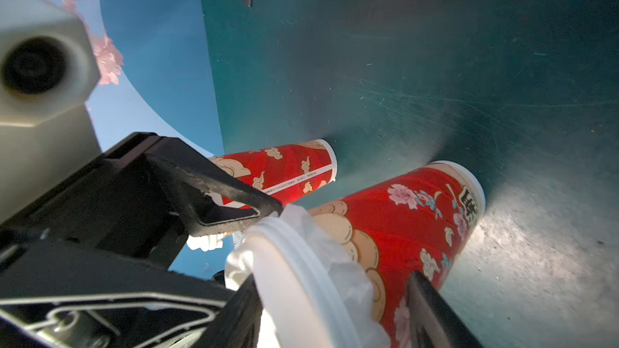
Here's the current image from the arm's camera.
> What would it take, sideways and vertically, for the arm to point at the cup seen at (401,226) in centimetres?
3.5 centimetres to the right, 0.5 centimetres up
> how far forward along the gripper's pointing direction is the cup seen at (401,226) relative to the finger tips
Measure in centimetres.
Approx. 2.9 centimetres
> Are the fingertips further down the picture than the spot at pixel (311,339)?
No
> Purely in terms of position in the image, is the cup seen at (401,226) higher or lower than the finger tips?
Higher
